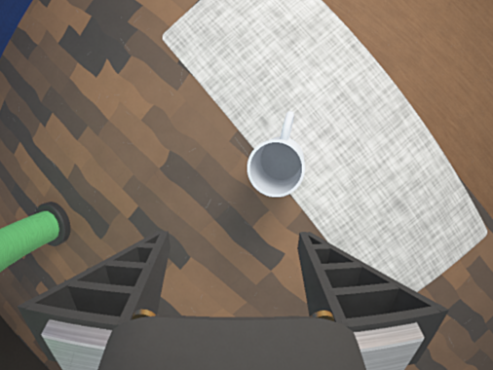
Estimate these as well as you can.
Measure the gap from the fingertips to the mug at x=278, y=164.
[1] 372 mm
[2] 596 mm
[1]
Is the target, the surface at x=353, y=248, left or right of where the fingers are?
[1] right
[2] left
[1]
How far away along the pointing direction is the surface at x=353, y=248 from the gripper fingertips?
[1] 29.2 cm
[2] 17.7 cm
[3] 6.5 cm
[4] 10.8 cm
[1]
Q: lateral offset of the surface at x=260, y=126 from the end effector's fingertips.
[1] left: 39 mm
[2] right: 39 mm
[2]
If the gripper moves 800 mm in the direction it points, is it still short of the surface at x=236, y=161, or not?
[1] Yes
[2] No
[2]
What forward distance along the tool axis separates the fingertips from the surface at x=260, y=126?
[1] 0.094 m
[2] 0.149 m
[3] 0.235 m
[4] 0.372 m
[4]
